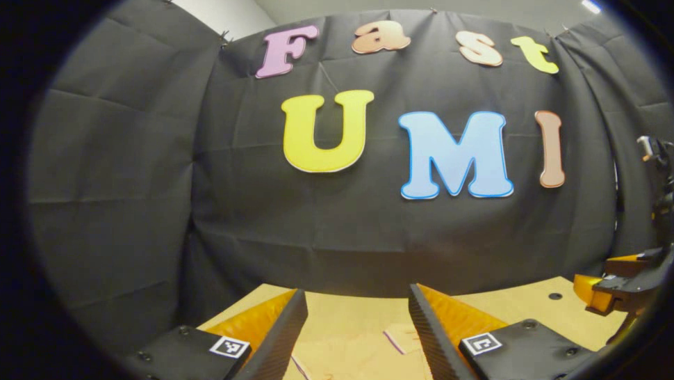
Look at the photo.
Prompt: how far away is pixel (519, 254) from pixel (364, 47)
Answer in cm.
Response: Pixel (364, 47) and pixel (519, 254) are 113.7 centimetres apart.

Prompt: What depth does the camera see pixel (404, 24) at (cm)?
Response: Measured from the camera, pixel (404, 24) is 74.5 centimetres away.

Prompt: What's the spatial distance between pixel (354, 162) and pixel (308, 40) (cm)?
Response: Pixel (308, 40) lies at a distance from pixel (354, 162) of about 79.7 centimetres.

